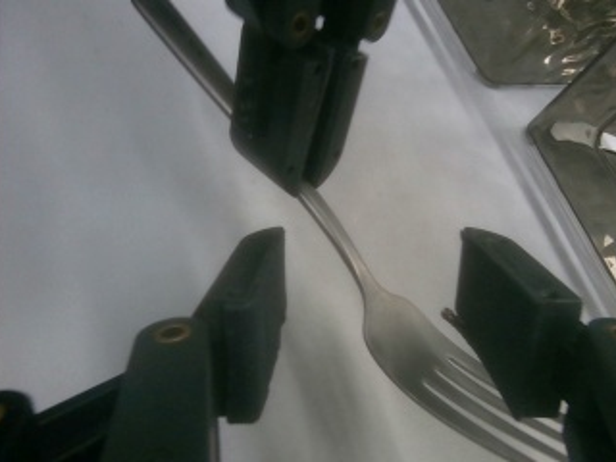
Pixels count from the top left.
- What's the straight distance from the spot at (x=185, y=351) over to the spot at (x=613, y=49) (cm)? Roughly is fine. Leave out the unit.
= 23
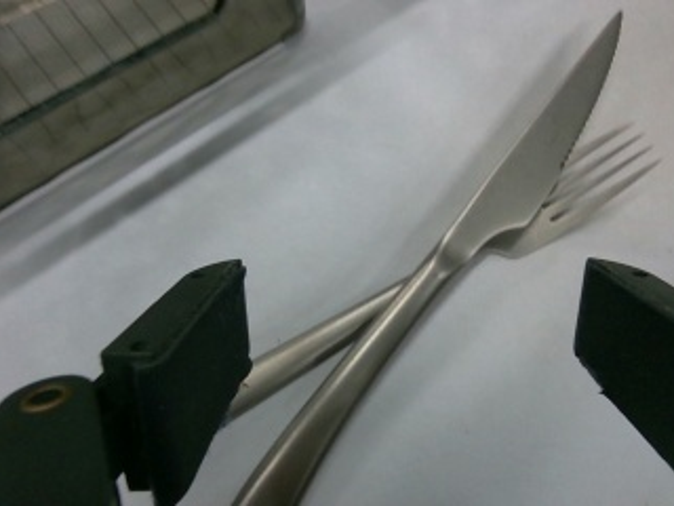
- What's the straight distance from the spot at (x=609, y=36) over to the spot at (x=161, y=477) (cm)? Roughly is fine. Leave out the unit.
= 20
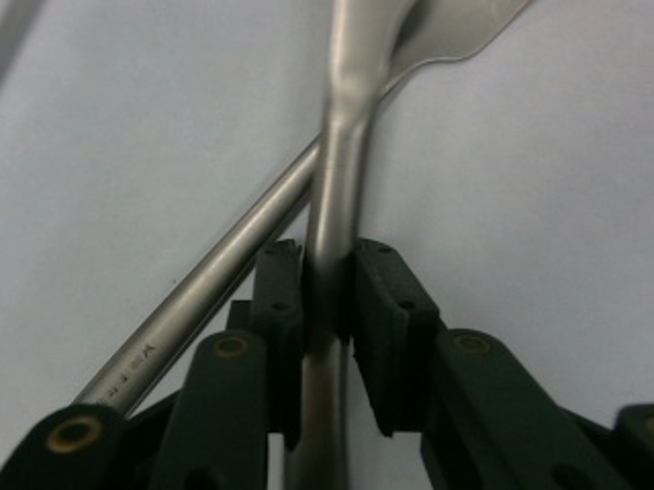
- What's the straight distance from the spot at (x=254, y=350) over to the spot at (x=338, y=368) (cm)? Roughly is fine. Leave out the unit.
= 3
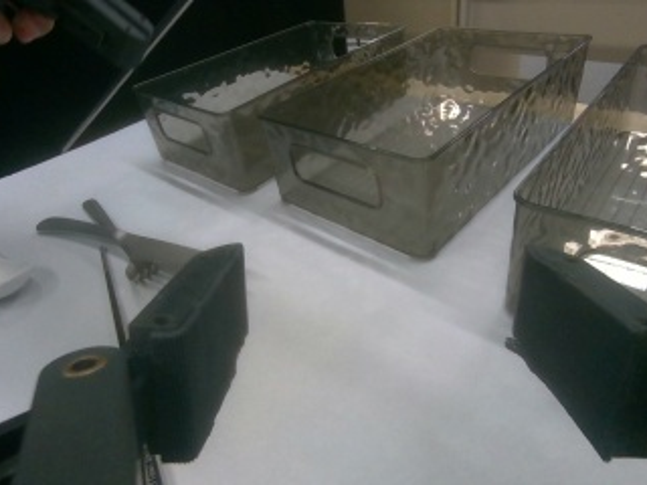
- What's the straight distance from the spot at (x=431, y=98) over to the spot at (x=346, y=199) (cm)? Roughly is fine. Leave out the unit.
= 25
